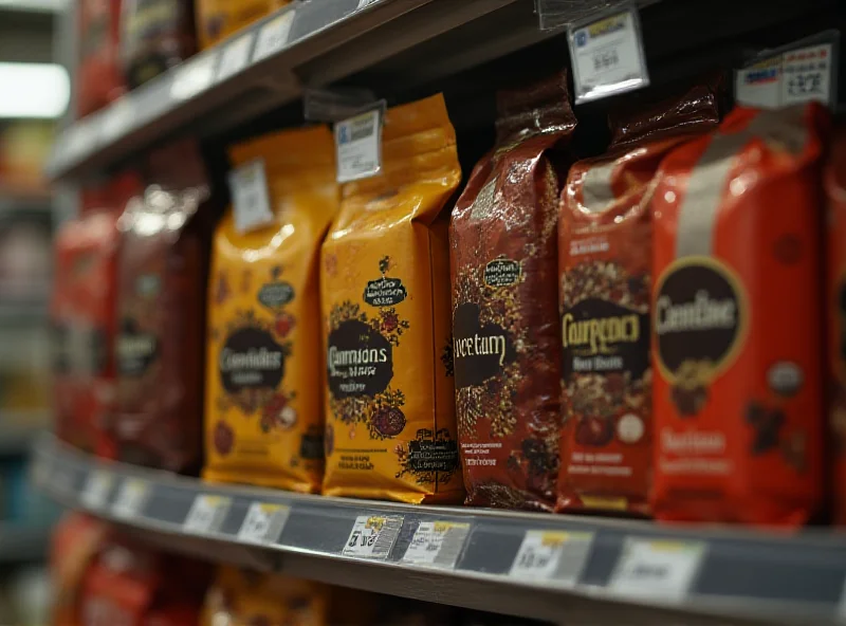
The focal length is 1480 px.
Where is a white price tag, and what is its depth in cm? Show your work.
Location: (788, 78)
Edges: (735, 92), (833, 67)
Span in the image = √((833 - 735)² + (92 - 67)²) = 101 px
Real span ≈ 5.9 cm
Depth = focal length · real span / span in the image = 1480 · 5.9 / 101 = 86.5 cm
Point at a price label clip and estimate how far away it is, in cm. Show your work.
Location: (552, 556)
Edges: (512, 564), (590, 548)
Span in the image = √((590 - 512)² + (564 - 548)²) = 80 px
Real span ≈ 4.3 cm
Depth = focal length · real span / span in the image = 1480 · 4.3 / 80 = 79.5 cm
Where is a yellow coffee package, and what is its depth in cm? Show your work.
Location: (393, 320)
Edges: (384, 498), (406, 105)
Span in the image = √((406 - 384)² + (498 - 105)²) = 394 px
Real span ≈ 26.2 cm
Depth = focal length · real span / span in the image = 1480 · 26.2 / 394 = 98.4 cm
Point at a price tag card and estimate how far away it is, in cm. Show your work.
Location: (607, 56)
Edges: (588, 100), (631, 6)
Span in the image = √((631 - 588)² + (100 - 6)²) = 103 px
Real span ≈ 6.2 cm
Depth = focal length · real span / span in the image = 1480 · 6.2 / 103 = 89.1 cm
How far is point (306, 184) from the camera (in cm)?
111.7
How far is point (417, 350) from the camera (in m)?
0.966
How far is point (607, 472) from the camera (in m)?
0.821
